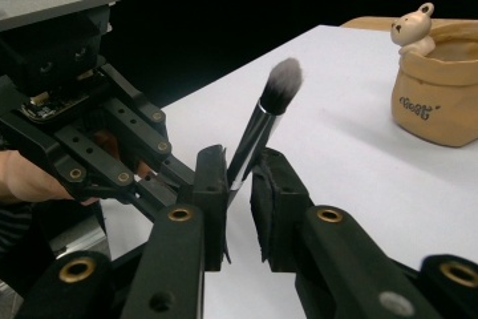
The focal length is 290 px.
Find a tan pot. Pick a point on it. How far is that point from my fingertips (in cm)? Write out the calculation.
Where the fingertips would meet: pixel (235, 181), depth: about 11.2 cm
Tan pot: pixel (442, 95), depth: about 21.8 cm
Ahead = object depth - fingertip depth = 21.8 - 11.2 = 10.6 cm
Right of the fingertips: about 16.6 cm
Down from the fingertips: about -5.8 cm
Straight-line distance = sqrt(ahead^2 + right^2 + down^2) = sqrt(10.6^2 + 16.6^2 + (-5.8)^2) = 20.5 cm
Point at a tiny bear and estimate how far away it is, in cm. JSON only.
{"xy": [409, 29], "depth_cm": 22.2}
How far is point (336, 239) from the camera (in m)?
0.062
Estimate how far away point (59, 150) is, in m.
0.136
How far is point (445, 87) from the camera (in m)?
0.213
